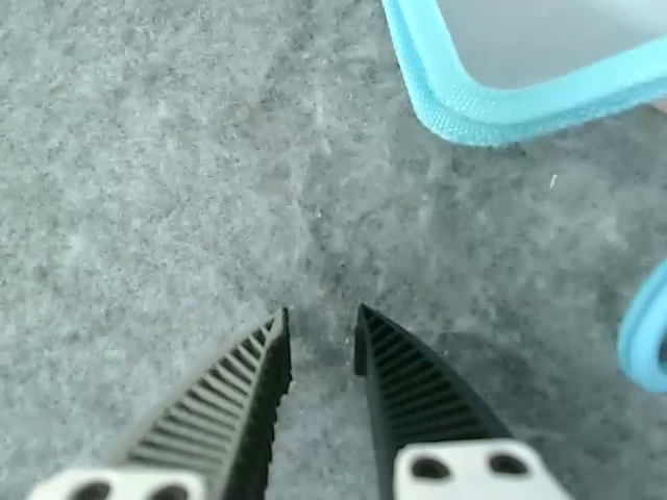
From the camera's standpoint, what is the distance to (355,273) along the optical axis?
15.3cm

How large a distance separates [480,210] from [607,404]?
0.064 m

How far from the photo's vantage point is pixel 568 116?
12.3 cm

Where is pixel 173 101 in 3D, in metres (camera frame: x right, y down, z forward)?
(-0.065, -0.062, 0.192)

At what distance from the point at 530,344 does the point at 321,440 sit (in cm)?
6.9

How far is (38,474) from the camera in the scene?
17.0cm

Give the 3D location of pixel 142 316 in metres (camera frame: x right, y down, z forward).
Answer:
(-0.069, 0.023, 0.171)

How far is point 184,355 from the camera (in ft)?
0.532

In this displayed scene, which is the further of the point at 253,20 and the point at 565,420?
the point at 253,20

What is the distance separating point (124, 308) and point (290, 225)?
0.070 meters

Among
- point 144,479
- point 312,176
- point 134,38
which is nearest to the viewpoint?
point 144,479

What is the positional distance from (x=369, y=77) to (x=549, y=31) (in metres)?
0.061

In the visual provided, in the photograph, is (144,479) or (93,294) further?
(93,294)

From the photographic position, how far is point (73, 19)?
0.222 metres

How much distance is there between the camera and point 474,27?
164mm

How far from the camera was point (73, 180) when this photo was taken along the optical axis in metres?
0.197

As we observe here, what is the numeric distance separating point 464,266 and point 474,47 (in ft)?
0.253

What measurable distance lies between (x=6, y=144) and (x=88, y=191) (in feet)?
0.181

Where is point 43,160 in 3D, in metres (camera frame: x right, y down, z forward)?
(-0.125, -0.040, 0.204)

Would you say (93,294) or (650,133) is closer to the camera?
(650,133)

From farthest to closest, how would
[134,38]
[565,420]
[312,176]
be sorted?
[134,38], [312,176], [565,420]

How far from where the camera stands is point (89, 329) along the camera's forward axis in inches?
6.93

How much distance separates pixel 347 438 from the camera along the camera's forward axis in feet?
0.469
